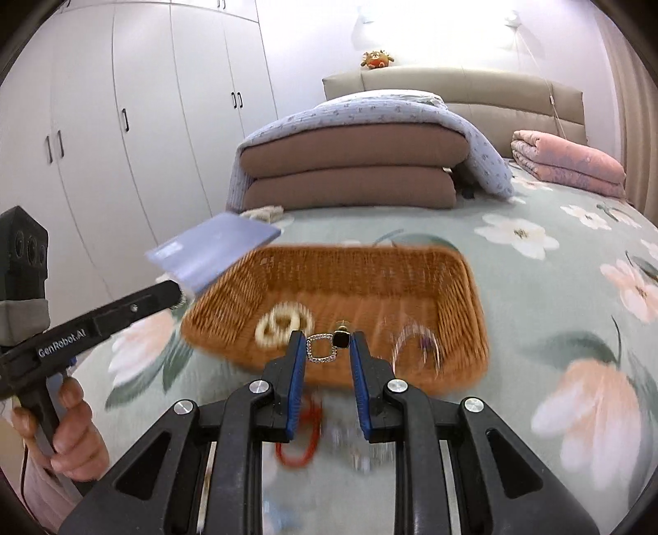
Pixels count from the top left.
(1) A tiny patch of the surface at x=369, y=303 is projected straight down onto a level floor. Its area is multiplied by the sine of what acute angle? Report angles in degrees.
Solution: 89
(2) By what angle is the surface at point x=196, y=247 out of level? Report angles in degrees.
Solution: 18
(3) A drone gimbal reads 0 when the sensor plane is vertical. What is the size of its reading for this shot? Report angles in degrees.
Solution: 31
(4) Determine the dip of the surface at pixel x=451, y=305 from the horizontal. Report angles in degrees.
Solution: 69
